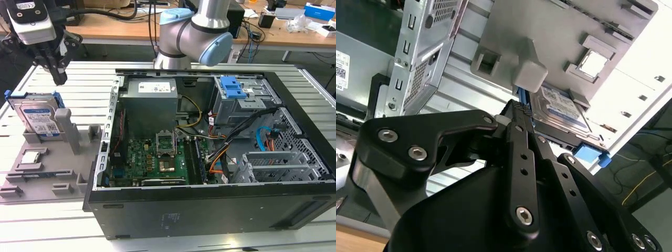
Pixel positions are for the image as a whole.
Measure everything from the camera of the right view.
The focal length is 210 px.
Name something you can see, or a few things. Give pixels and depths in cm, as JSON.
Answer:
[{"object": "disk", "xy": [563, 109], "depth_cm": 28.8}]

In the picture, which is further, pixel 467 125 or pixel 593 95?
pixel 593 95

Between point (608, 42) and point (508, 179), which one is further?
point (608, 42)

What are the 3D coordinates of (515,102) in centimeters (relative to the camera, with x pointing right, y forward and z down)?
(1.0, 16.3, -1.8)

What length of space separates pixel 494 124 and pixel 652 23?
342 mm

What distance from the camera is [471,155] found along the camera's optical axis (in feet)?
0.35

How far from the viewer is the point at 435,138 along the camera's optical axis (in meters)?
0.08

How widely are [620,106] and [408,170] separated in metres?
0.41

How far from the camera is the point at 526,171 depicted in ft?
0.28

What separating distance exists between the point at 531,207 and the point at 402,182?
0.04 m

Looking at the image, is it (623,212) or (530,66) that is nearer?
(623,212)

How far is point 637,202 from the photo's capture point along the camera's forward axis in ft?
5.71

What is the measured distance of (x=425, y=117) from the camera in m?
0.09

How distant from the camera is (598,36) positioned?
0.32 meters

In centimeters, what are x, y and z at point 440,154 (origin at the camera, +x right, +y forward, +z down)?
(-2.8, 9.4, 1.3)

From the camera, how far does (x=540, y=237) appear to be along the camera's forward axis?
0.07 m

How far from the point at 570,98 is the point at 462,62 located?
0.19m

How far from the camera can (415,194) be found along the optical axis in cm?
7.0
